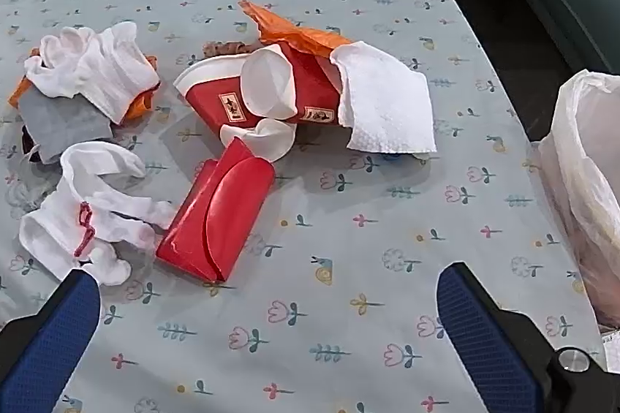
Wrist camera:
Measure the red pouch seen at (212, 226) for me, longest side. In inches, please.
3.6 inches.

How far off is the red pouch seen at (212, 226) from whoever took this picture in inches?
11.1 inches.

